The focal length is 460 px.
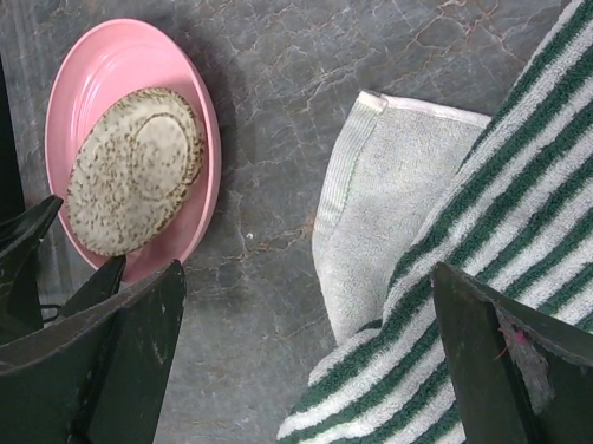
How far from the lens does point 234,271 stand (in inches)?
13.43

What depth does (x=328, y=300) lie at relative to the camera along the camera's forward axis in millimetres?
257

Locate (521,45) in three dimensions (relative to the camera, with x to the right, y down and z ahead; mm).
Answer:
(110, -86, 219)

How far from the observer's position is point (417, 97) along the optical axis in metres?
0.250

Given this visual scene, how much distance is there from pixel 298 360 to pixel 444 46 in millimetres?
218

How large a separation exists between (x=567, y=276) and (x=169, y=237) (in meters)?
0.274

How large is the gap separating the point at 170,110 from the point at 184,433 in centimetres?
26.7

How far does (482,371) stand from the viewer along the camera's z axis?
4.21 inches

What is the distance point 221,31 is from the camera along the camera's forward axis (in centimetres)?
32.0

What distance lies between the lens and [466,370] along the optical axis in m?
0.118

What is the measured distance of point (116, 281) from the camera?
35.2cm

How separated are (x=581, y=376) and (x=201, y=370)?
342 millimetres

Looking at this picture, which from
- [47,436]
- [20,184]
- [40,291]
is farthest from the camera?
[40,291]

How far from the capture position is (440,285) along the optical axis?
14.3 centimetres

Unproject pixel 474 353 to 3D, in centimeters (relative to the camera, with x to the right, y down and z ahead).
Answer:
(4.4, 3.2, 11.2)

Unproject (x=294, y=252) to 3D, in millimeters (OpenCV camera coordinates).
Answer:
(-1, 20, 309)

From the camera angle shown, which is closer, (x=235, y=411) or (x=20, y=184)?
(x=235, y=411)

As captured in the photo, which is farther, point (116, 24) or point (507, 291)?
point (116, 24)

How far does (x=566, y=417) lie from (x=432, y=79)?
0.206 meters

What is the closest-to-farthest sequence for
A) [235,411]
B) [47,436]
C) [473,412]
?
[47,436] → [473,412] → [235,411]

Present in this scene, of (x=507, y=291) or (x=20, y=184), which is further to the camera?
(x=20, y=184)

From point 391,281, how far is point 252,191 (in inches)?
5.19

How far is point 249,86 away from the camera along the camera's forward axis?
0.313m
